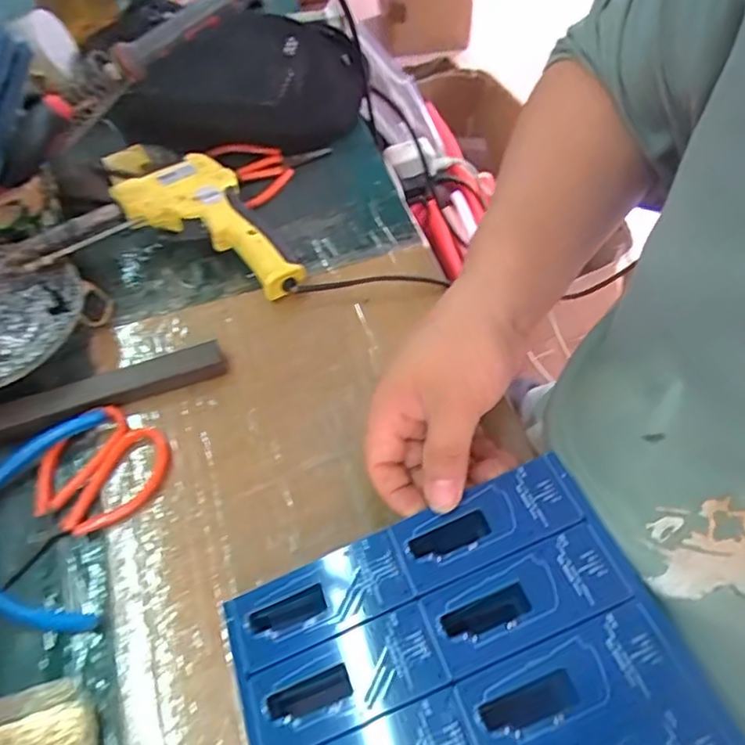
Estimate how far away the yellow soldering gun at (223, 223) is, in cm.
48.0
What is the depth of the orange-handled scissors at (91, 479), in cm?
38.3
